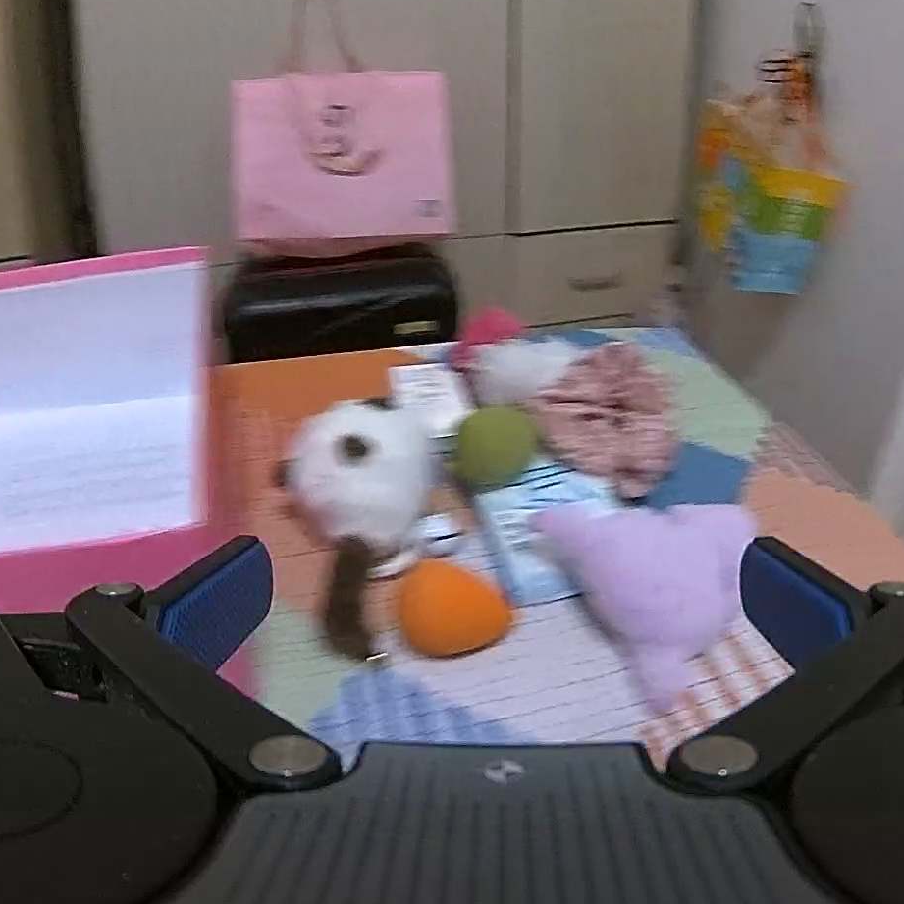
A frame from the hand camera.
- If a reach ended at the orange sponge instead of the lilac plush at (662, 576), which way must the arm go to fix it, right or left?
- Right
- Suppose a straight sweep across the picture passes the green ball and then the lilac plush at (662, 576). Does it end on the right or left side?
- Right
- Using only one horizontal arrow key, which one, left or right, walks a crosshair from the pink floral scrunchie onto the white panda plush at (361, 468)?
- Left
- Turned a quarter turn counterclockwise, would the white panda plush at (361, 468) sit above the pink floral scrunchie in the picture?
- No
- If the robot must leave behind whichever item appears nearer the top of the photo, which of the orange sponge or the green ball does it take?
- The orange sponge
